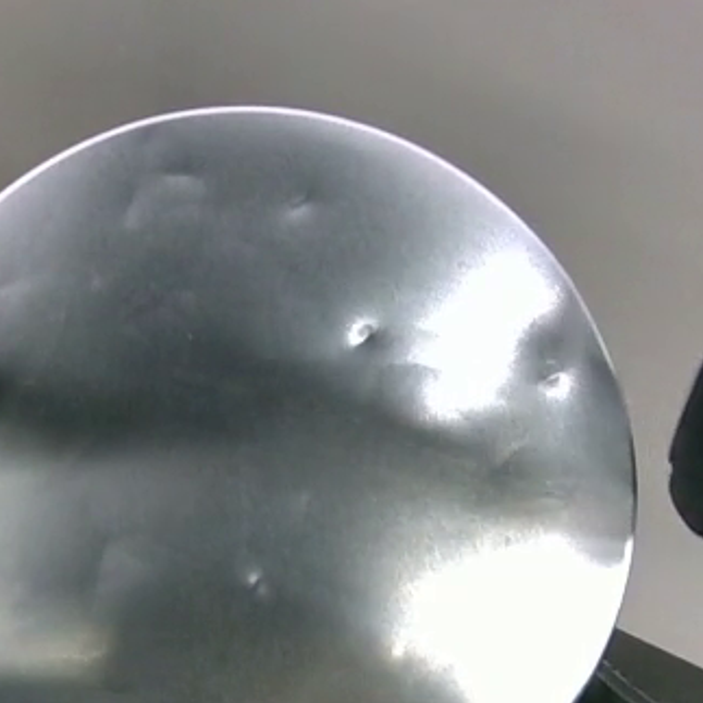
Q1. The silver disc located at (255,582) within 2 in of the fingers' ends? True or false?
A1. false

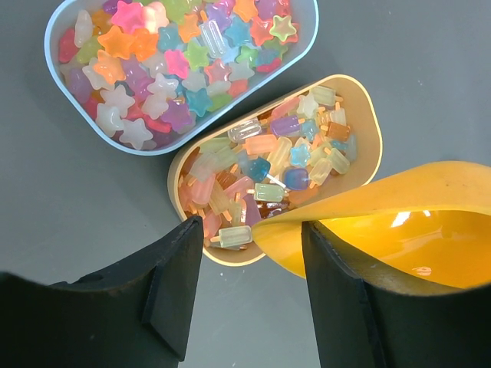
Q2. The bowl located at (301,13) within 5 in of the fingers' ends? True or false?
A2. false

